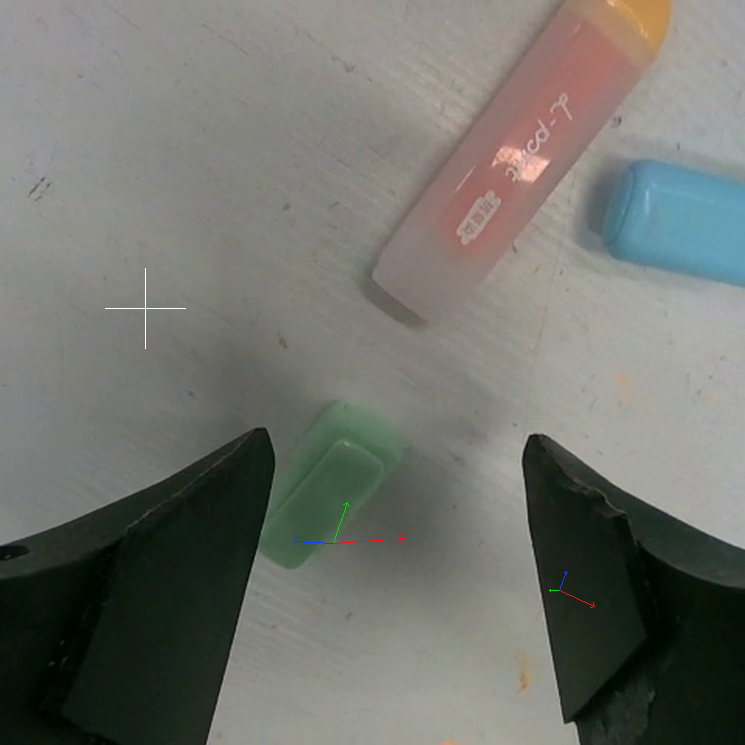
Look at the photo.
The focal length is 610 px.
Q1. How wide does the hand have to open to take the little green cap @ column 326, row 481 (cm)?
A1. ~2.4 centimetres

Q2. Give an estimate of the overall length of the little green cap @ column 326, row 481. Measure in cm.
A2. ~4.7 centimetres

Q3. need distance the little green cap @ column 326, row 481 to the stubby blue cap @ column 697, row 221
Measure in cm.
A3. ~10.8 centimetres

